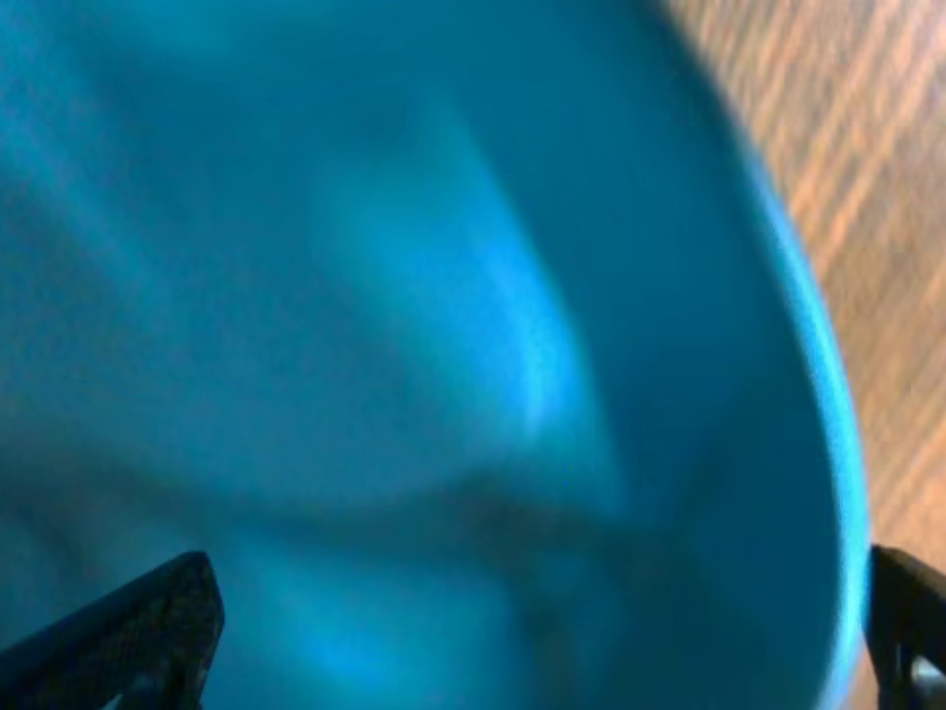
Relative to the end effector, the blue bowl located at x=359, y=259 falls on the left.
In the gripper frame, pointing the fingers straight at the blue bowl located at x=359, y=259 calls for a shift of 0.03 metres left and 0.04 metres up.
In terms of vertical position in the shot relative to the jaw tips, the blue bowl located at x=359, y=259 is further up.
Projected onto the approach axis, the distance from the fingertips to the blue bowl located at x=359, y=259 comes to 0.03 metres.
